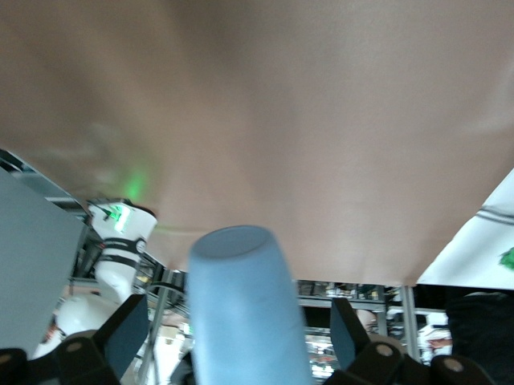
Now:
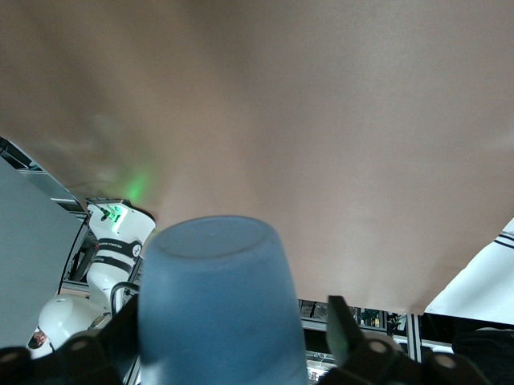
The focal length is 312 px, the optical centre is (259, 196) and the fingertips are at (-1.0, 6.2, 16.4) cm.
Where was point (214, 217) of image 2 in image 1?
[231, 228]
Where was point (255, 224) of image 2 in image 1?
[260, 231]
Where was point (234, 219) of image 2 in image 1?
[244, 228]
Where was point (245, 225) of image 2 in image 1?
[253, 232]
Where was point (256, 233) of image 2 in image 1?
[261, 236]
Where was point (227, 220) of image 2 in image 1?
[240, 229]
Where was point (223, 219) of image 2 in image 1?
[237, 228]
